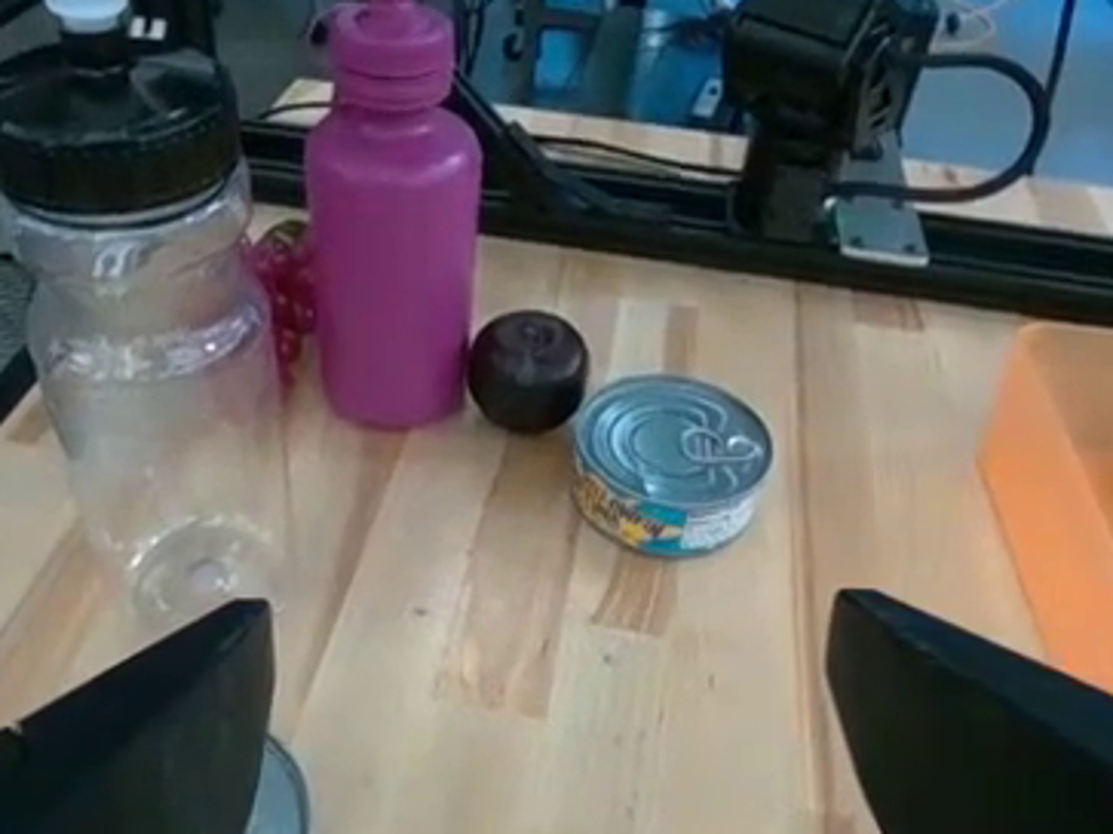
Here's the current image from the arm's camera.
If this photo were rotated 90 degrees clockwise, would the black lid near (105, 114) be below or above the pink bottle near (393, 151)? above
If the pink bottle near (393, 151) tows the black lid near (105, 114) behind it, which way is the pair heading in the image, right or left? right
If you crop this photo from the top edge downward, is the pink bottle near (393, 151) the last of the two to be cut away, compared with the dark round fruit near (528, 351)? no
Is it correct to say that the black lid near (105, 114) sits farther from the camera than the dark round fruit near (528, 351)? no
